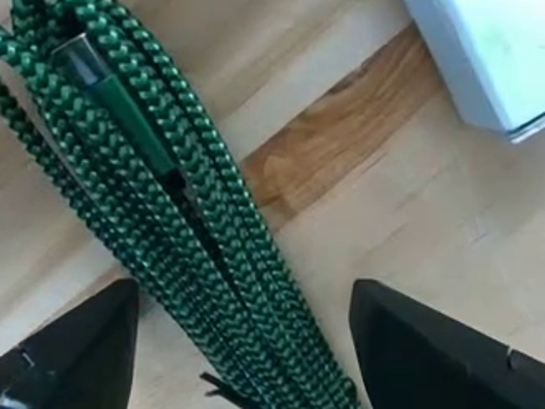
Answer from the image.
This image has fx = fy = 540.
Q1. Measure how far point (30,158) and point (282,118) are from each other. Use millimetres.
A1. 47 mm

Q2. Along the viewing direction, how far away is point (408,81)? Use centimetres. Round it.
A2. 10 cm

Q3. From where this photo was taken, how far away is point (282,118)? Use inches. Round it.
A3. 4 in

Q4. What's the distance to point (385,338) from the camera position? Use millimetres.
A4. 92 mm

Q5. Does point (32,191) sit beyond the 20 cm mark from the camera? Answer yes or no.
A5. No

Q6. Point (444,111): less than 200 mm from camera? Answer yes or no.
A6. Yes

